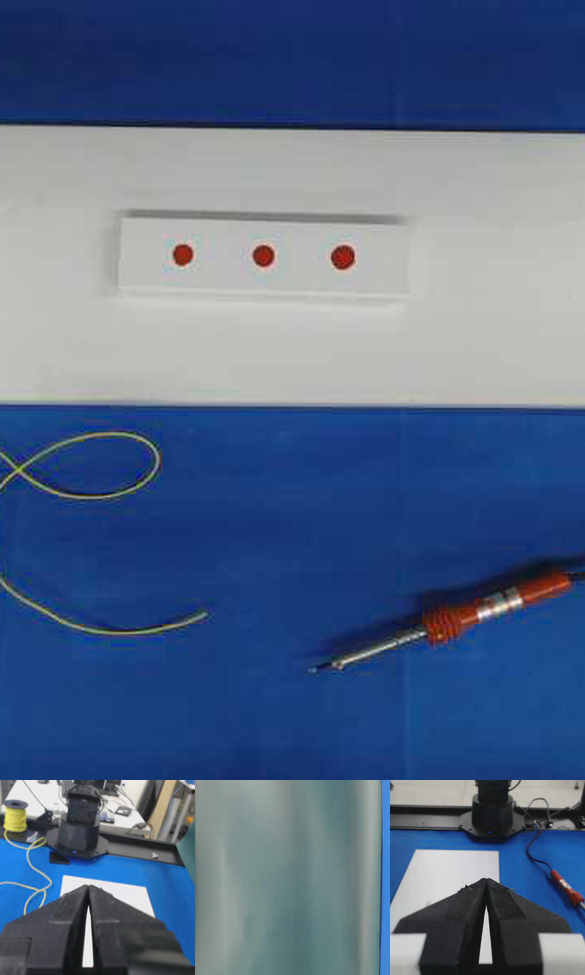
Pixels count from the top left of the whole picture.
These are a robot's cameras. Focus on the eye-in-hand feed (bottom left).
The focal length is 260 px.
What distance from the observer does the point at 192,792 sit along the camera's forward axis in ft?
8.942

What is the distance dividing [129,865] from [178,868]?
6.53 inches

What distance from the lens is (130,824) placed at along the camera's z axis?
46.85 inches

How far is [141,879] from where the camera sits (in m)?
0.760

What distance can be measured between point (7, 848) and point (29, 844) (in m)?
0.076

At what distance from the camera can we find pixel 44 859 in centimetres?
76.2

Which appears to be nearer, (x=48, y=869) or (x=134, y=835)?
(x=48, y=869)

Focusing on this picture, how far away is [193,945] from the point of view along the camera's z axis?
1.819 feet

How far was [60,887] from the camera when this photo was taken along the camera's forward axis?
2.135ft

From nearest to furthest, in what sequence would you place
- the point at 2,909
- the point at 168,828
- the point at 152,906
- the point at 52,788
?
the point at 2,909 → the point at 152,906 → the point at 52,788 → the point at 168,828

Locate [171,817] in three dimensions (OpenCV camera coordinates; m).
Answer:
(0.769, -0.626, 2.770)

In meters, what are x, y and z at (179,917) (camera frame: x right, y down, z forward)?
(0.196, 0.094, 0.633)

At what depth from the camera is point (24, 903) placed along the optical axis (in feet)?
1.883

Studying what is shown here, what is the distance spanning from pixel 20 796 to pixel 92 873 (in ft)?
2.557

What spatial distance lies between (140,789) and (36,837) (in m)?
1.361

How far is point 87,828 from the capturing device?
0.724 meters

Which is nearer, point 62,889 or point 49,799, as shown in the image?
point 62,889
